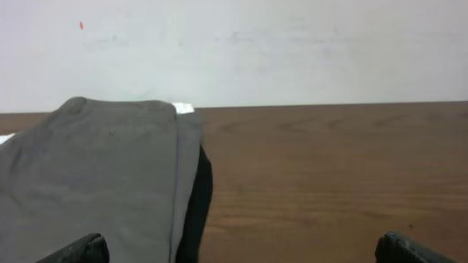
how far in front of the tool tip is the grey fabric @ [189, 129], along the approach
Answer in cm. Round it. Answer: 35 cm
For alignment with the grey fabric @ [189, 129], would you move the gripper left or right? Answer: left
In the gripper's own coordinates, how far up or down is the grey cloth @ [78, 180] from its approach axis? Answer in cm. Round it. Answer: 11 cm down
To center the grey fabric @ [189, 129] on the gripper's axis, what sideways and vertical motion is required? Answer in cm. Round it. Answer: 8 cm to the left / 10 cm down
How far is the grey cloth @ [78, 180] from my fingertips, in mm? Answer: 314 mm
